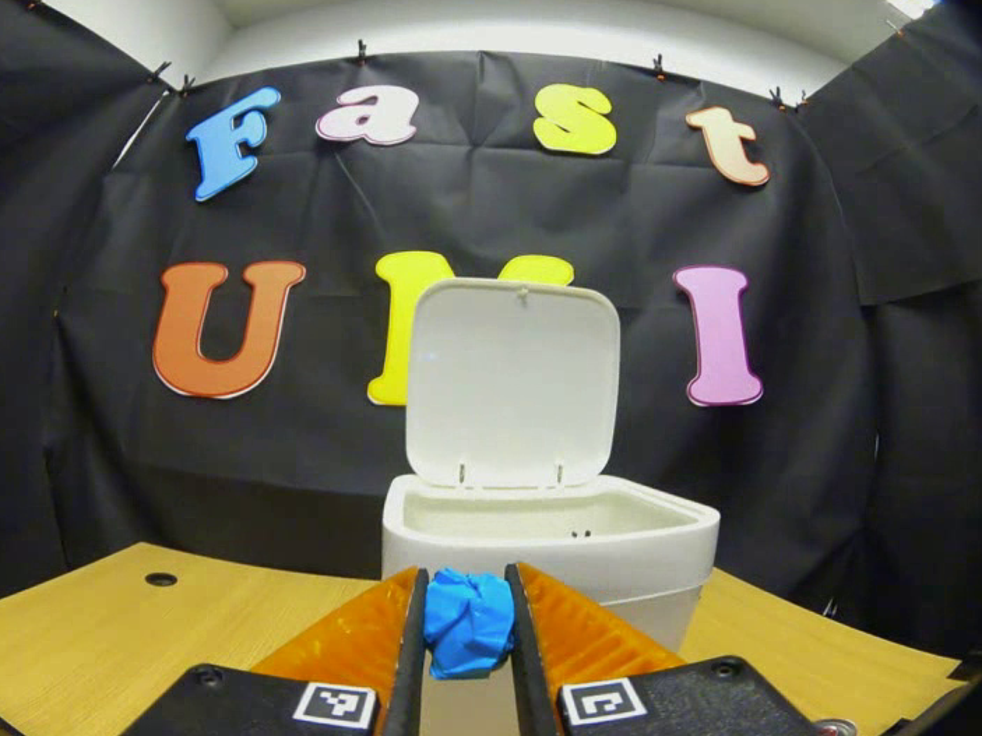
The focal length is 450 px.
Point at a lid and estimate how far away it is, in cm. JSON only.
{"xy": [514, 340], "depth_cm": 35.9}
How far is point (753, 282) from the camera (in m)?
0.71
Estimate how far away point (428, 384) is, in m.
0.36
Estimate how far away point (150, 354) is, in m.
0.64
